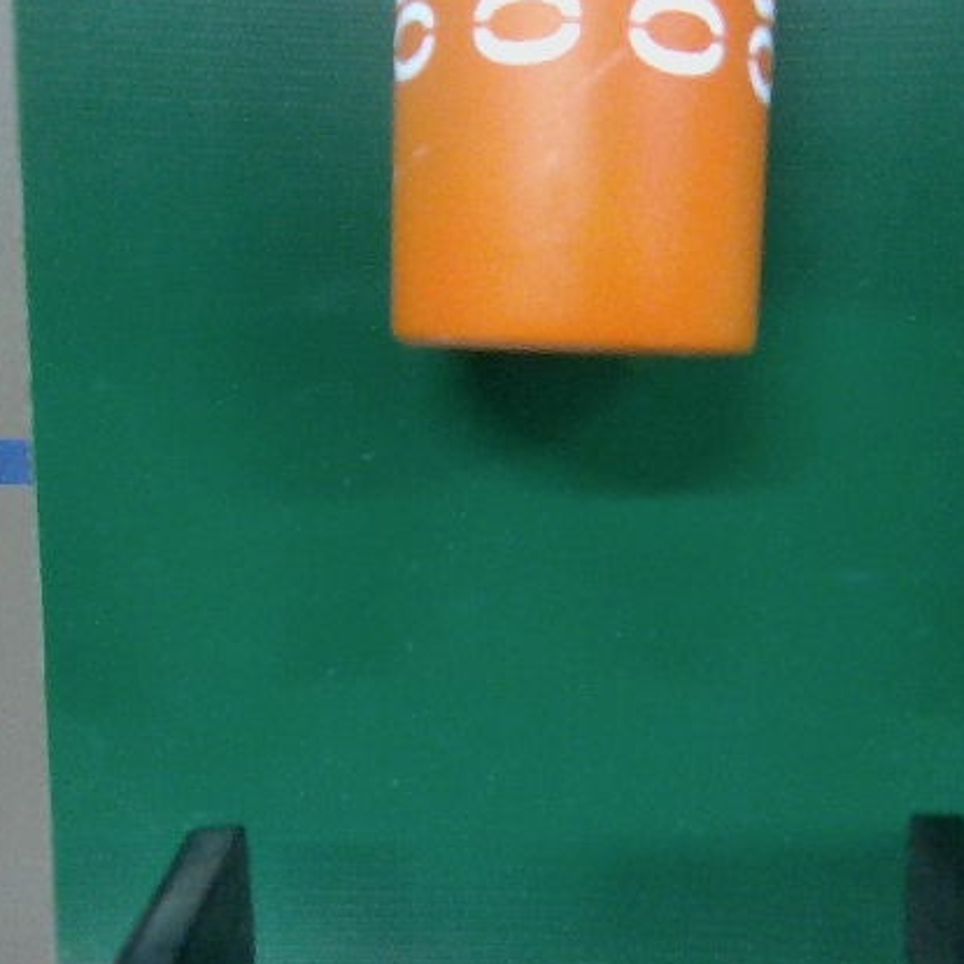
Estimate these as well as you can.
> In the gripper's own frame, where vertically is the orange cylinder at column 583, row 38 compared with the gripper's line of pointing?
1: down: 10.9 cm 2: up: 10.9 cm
2
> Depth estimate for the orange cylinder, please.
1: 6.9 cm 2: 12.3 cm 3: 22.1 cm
2
